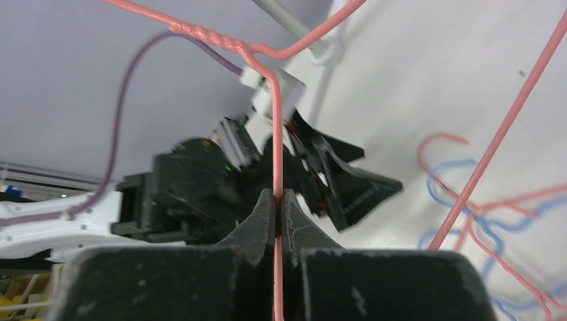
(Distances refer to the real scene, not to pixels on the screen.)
distance from the point at (208, 27) to the point at (243, 208) is roughly 42.4 cm
Looking at the point at (289, 233) and the point at (218, 21), what sits nearer the lens is the point at (289, 233).
For the point at (362, 61) versus the point at (243, 208), closer to the camera is the point at (243, 208).
